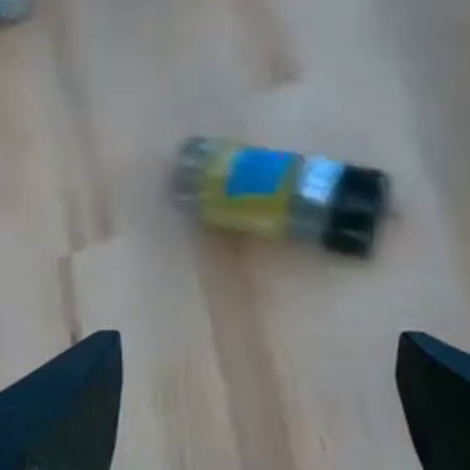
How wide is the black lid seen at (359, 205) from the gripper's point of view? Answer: 26 millimeters
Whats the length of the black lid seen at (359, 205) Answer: 41 millimeters
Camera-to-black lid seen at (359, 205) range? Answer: 267 millimeters
